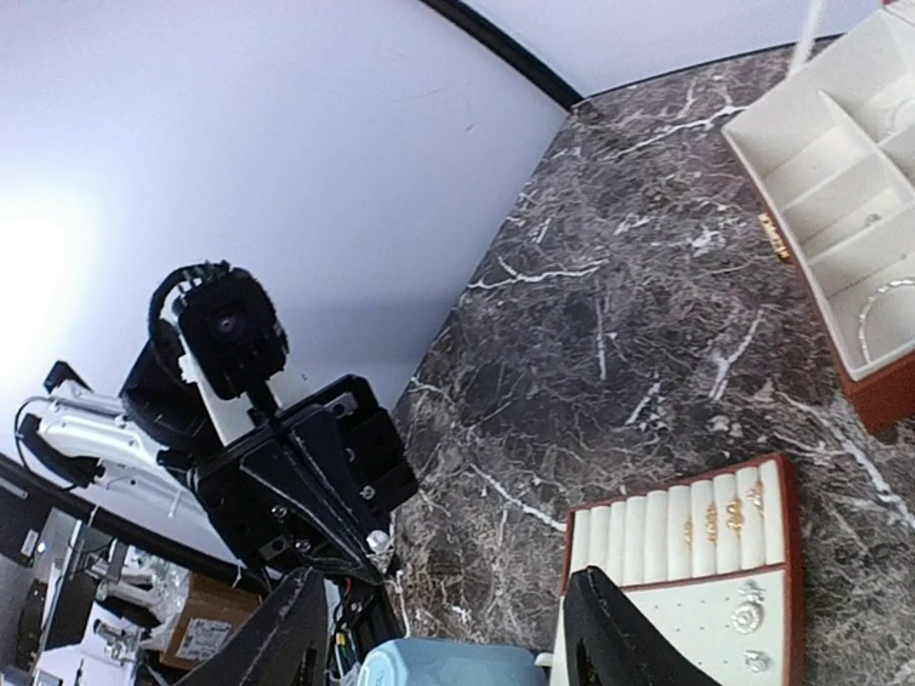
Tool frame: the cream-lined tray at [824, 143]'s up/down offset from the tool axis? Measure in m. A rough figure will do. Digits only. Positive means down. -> -0.11
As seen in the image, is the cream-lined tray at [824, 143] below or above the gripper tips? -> above
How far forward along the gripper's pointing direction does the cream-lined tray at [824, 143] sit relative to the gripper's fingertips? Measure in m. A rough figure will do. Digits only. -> 0.24
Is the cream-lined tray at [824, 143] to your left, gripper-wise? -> no
